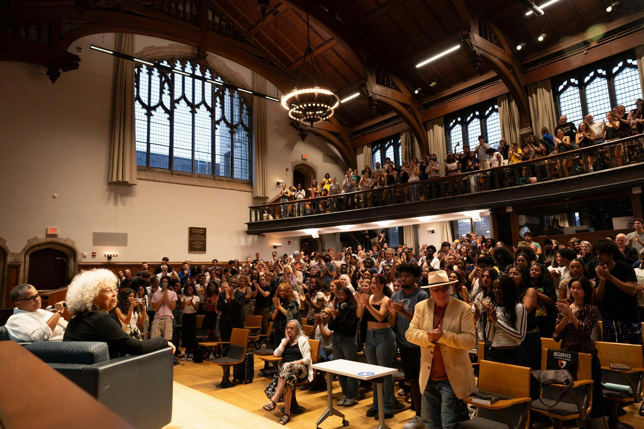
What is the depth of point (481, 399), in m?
2.924
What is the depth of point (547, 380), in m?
3.195
